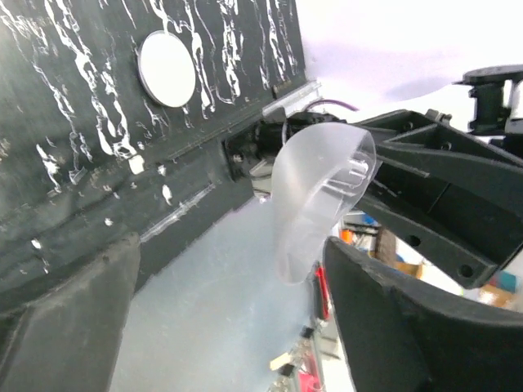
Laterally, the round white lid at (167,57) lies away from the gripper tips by 8.0 cm left.
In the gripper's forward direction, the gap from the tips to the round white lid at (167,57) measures 33.0 cm.
